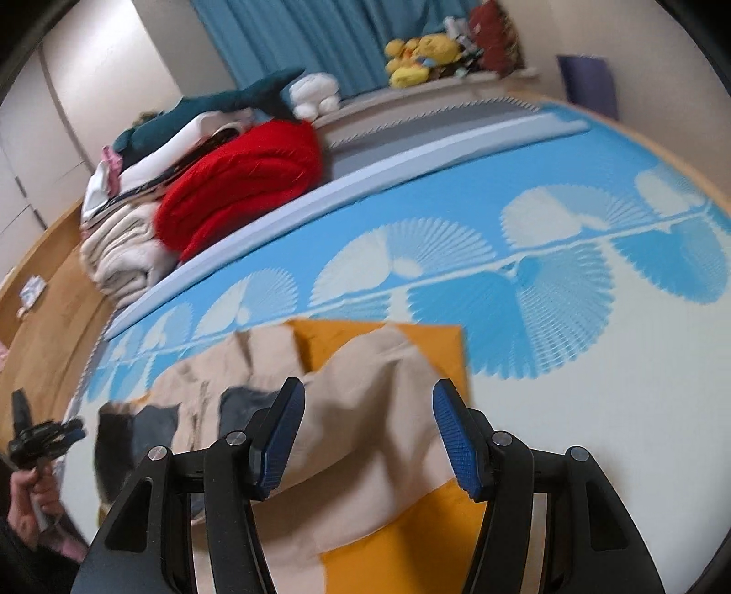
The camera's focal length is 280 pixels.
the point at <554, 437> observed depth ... 0.17 meters
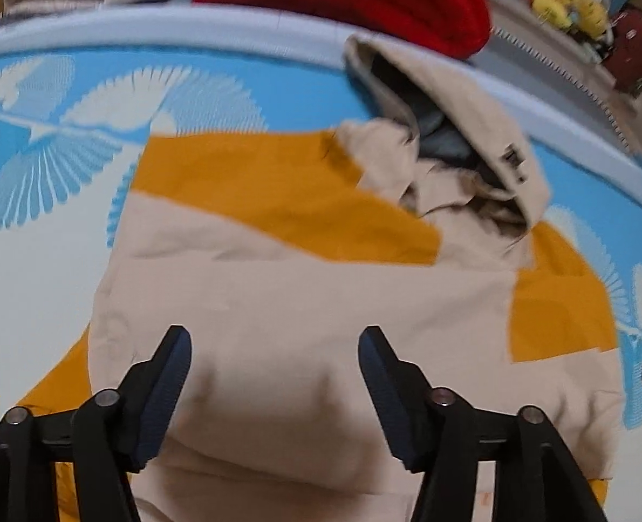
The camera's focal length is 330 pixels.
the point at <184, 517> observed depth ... 0.16 meters
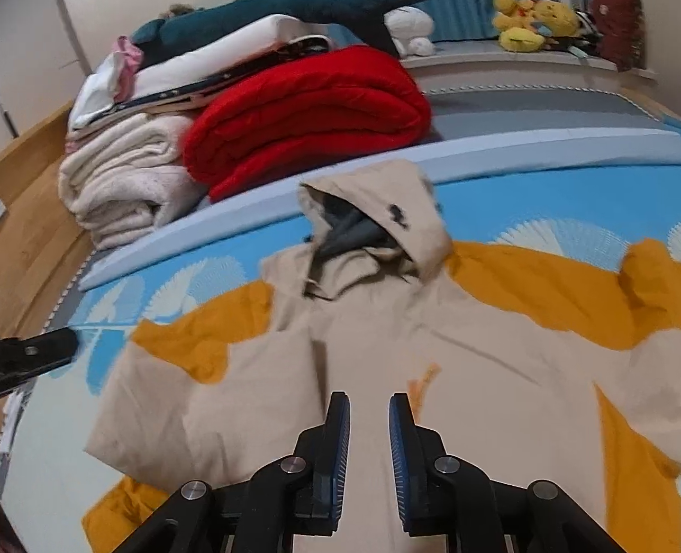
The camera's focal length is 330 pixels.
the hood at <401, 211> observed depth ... 0.36 meters
